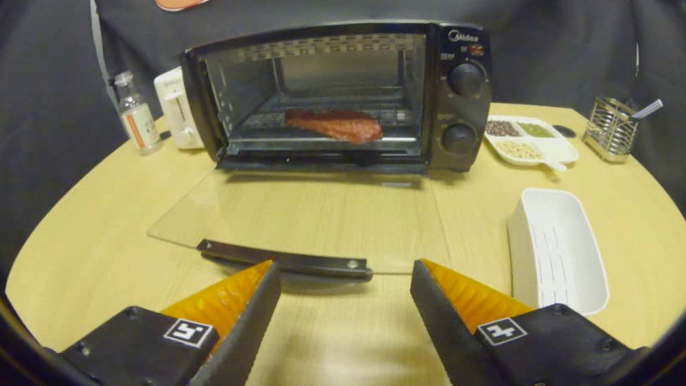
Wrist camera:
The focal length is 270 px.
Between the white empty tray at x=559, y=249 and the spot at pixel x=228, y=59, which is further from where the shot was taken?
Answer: spot at pixel x=228, y=59
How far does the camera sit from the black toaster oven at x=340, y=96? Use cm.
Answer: 45.5
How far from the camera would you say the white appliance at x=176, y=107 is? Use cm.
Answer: 37.2
